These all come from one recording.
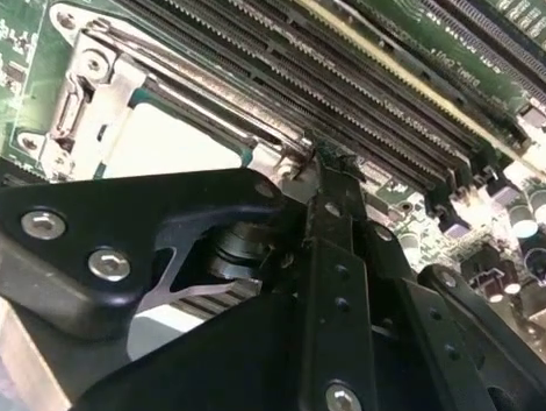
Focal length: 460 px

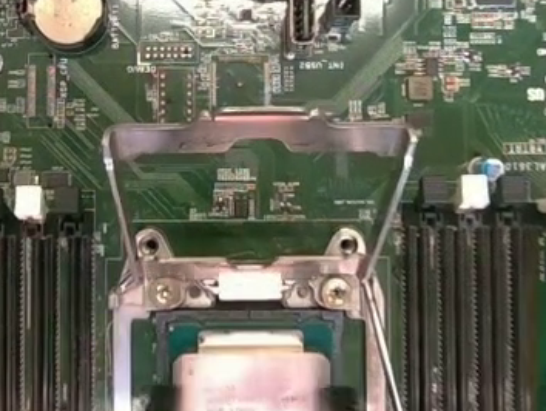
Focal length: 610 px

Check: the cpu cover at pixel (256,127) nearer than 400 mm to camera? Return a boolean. True
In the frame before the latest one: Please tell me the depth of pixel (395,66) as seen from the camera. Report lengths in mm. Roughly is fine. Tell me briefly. It's 129 mm away.
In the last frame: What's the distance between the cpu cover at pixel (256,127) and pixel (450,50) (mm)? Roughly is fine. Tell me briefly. approx 61 mm
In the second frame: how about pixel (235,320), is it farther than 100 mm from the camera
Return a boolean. True
